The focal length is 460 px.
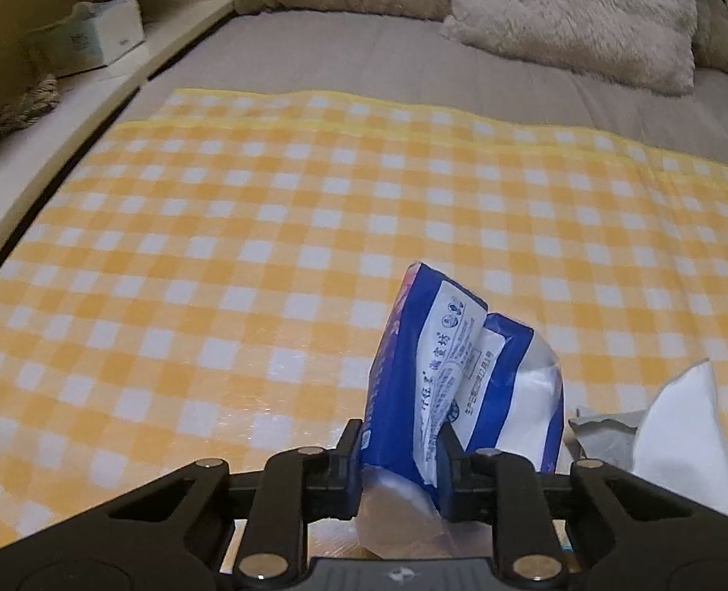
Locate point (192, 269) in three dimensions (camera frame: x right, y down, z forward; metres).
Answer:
(-0.111, -0.018, 0.285)

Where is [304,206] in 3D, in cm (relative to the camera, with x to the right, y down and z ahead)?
(-4.3, -6.4, 32.7)

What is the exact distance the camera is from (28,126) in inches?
15.93

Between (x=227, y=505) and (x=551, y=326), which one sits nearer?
(x=227, y=505)

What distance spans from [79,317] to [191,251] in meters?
0.088

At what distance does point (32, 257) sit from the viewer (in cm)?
28.8

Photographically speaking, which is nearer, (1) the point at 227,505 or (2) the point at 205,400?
(1) the point at 227,505

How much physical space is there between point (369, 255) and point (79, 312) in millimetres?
194

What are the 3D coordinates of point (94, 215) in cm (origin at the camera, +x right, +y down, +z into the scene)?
(-21.4, -6.6, 31.9)

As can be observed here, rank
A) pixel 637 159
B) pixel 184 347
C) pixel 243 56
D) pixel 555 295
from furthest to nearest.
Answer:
1. pixel 243 56
2. pixel 637 159
3. pixel 555 295
4. pixel 184 347

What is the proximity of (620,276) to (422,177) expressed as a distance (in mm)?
168

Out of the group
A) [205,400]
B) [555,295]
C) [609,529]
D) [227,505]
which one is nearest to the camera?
[609,529]

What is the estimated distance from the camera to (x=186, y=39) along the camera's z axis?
21.53 inches

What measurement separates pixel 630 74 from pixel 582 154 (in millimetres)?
245

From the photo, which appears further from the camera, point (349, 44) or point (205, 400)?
point (349, 44)

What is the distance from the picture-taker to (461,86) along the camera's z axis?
47.0 cm

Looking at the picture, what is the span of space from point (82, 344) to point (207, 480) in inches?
8.24

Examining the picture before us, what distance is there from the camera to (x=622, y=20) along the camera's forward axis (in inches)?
17.55

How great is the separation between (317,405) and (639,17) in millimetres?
597

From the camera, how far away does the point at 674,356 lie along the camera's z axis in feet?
0.803

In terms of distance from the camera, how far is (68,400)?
218 mm

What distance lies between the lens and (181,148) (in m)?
0.374

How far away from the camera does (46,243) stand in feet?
0.979
